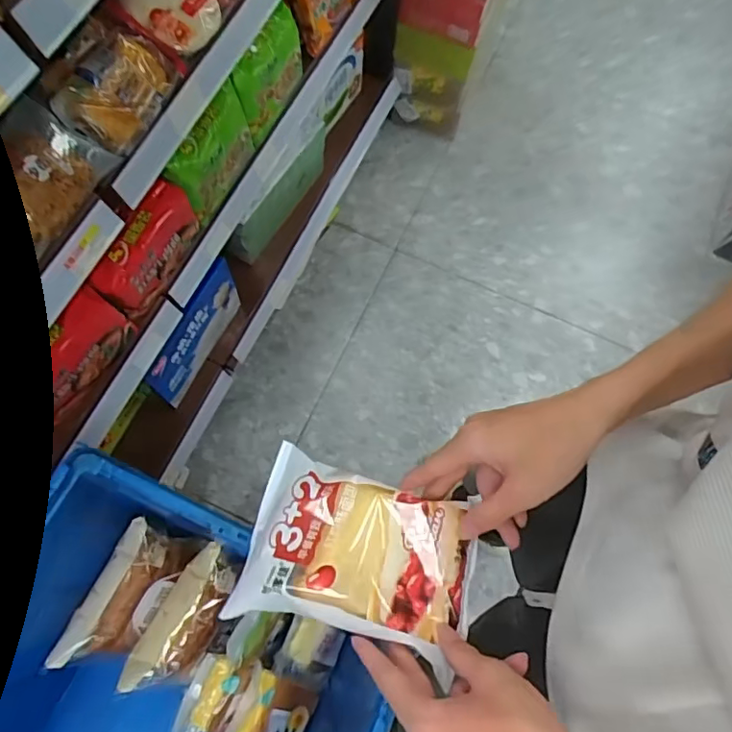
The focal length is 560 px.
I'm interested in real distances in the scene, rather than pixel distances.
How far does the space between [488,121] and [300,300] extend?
754 mm

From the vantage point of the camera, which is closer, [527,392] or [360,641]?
[360,641]

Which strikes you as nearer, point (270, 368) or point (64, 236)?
point (64, 236)

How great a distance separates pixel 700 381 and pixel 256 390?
1.076 meters

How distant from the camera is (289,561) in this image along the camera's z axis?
1.334 feet

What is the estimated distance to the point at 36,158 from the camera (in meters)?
0.596

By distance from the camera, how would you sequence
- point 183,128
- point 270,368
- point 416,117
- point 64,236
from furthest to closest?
point 416,117, point 270,368, point 183,128, point 64,236

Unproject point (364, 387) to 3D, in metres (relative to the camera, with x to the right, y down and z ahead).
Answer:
(-0.003, 0.052, 1.349)

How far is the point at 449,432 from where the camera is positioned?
1281mm

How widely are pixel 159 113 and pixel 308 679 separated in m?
0.752

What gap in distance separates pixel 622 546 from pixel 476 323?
1.055 metres

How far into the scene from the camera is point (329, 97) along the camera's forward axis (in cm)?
127.5

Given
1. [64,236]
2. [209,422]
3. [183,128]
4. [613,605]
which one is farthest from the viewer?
[209,422]

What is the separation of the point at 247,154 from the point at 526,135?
99.5cm

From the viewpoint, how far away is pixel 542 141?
63.99 inches

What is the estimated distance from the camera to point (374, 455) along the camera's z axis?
128.2cm

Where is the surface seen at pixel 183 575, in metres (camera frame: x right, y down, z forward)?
(-0.230, 0.266, 0.709)

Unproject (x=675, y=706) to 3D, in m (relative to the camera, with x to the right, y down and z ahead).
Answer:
(0.178, 0.195, 0.321)

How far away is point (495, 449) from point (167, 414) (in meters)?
0.946

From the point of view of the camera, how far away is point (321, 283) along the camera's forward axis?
142.7 centimetres

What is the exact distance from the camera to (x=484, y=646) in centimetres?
50.1

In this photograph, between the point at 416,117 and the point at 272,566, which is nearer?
the point at 272,566

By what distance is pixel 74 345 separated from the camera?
0.771 meters
